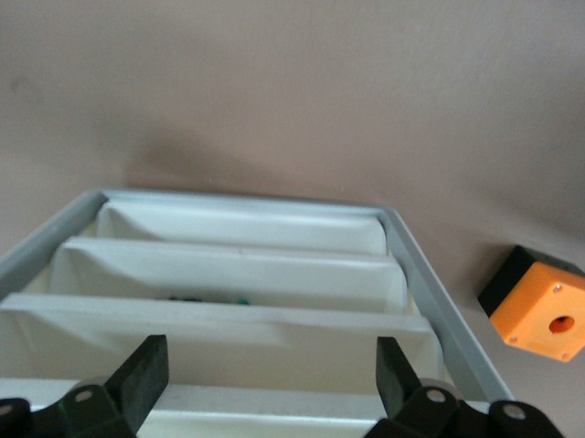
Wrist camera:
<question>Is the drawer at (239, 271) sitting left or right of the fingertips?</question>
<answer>left</answer>
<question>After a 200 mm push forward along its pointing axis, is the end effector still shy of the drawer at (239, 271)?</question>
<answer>no</answer>
